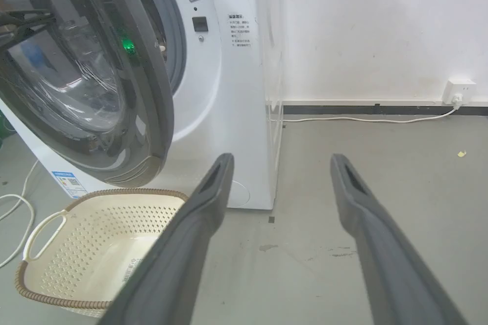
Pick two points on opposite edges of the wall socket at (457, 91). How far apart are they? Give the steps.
True size: about 11.4 cm
Edge pixels: (444, 91), (475, 91)
Size in the image = 475 - 444 = 31 px
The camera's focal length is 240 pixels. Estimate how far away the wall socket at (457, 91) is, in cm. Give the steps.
Depth = focal length * true size / size in the image = 240 * 11.4 / 31 = 88.3 cm
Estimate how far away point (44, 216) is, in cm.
68.0
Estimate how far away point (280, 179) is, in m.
0.769
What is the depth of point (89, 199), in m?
0.539
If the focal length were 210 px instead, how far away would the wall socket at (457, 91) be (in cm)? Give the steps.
Depth = focal length * true size / size in the image = 210 * 11.4 / 31 = 77.2 cm
